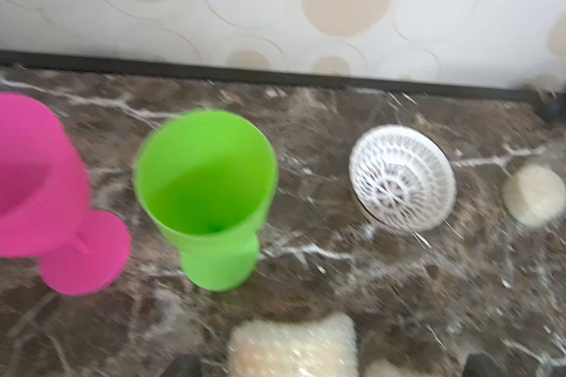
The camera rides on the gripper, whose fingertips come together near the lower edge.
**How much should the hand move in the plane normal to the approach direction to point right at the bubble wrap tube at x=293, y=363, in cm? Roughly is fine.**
left 3 cm, down 15 cm

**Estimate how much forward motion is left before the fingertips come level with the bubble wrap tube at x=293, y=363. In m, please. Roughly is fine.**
0.11 m

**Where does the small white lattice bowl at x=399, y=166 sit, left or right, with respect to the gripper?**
right

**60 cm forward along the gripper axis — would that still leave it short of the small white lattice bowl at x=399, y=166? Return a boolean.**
false

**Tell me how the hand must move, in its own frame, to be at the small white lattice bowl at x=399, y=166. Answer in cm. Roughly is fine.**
right 8 cm, down 12 cm, forward 32 cm

